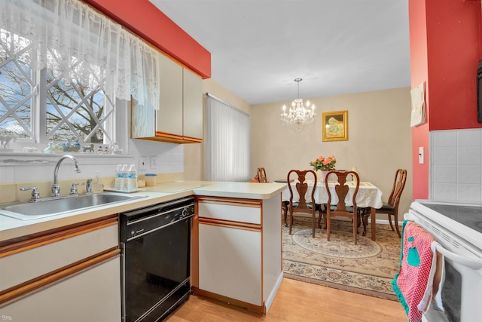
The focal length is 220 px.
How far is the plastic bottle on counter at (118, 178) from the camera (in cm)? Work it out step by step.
Edge pixels: (119, 164), (119, 190)
Physical size ~ 19.8 cm
Size in the image = 190 - 164 = 26 px
Depth = focal length * physical size / size in the image = 220 * 19.8 / 26 = 167.5 cm
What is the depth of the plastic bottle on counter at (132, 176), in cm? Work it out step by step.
Edge pixels: (131, 164), (132, 191)
Physical size ~ 20.6 cm
Size in the image = sqrt((132 - 131)**2 + (191 - 164)**2) = 27 px
Depth = focal length * physical size / size in the image = 220 * 20.6 / 27 = 167.9 cm
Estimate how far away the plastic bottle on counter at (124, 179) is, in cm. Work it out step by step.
Edge pixels: (124, 164), (123, 191)
Physical size ~ 20.3 cm
Size in the image = sqrt((124 - 123)**2 + (191 - 164)**2) = 27 px
Depth = focal length * physical size / size in the image = 220 * 20.3 / 27 = 165.4 cm
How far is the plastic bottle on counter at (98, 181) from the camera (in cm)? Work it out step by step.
Edge pixels: (97, 171), (97, 193)
Physical size ~ 16.6 cm
Size in the image = 193 - 171 = 22 px
Depth = focal length * physical size / size in the image = 220 * 16.6 / 22 = 166.0 cm
